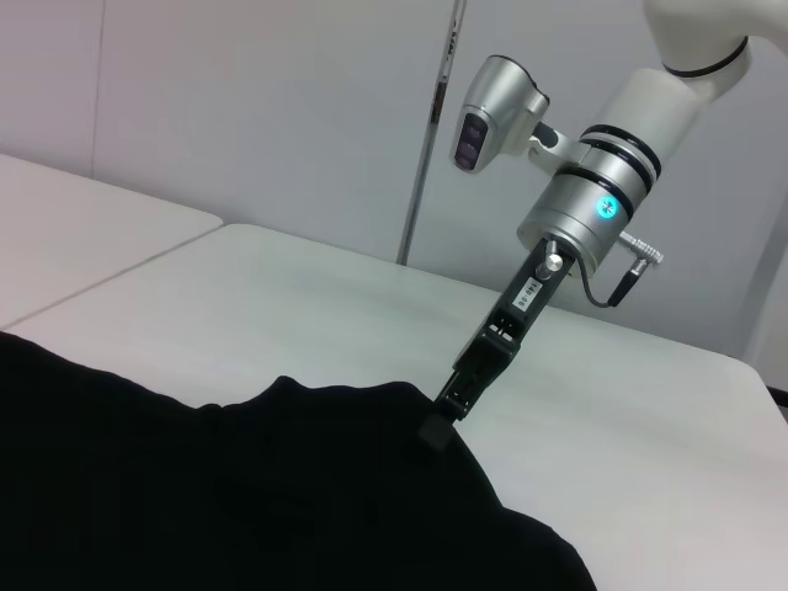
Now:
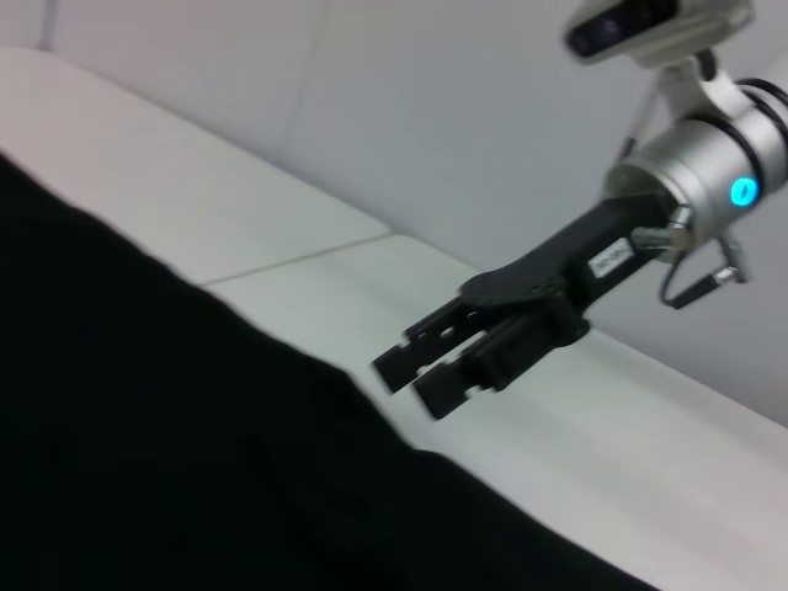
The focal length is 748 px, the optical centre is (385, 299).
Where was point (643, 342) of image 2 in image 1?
[493, 279]
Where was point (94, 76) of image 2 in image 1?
out of view
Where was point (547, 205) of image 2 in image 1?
[373, 164]
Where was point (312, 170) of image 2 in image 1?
[125, 174]
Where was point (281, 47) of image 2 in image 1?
[59, 50]
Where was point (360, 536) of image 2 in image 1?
[208, 562]
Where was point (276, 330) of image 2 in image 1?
[98, 358]
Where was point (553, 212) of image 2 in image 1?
[381, 170]
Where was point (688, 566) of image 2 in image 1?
[557, 493]
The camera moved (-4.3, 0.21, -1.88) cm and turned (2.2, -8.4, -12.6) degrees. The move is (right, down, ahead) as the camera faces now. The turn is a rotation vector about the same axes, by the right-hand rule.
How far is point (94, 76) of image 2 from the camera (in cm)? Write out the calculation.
Match in image 1: out of view, so can't triangulate
Depth by eye ≈ 100.2 cm
